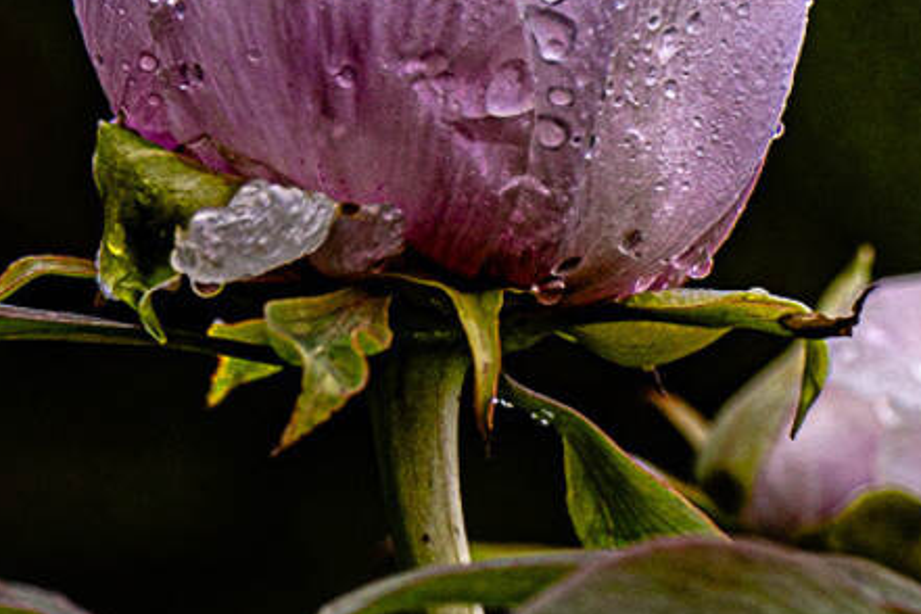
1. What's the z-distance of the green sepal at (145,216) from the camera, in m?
0.428 meters
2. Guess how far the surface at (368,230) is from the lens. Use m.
0.428 meters
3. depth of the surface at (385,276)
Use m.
0.430 meters
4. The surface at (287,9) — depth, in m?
0.429 meters
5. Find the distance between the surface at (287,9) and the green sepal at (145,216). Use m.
0.029 meters
